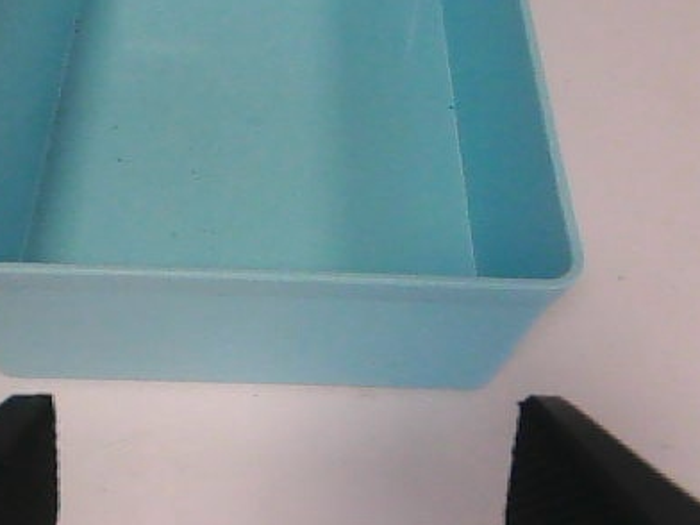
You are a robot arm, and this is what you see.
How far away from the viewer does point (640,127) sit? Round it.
49 cm
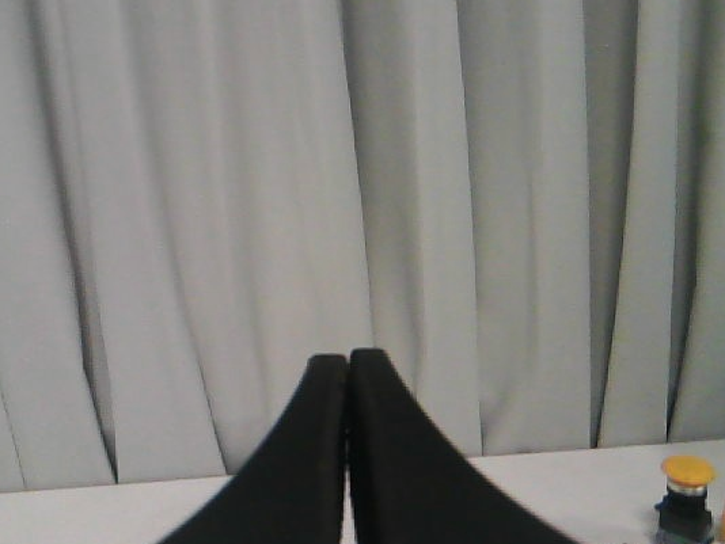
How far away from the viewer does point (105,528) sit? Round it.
63 cm
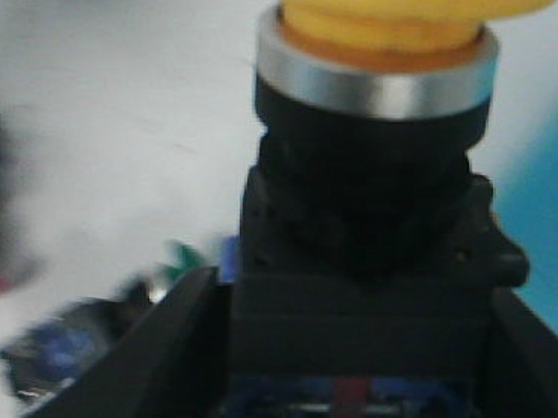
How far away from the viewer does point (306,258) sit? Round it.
10 cm
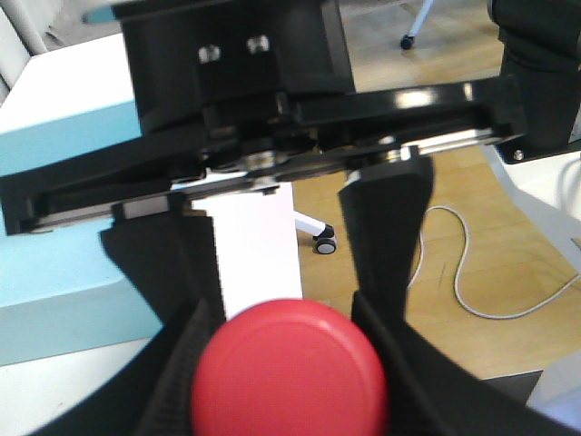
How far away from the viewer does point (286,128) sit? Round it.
12 cm
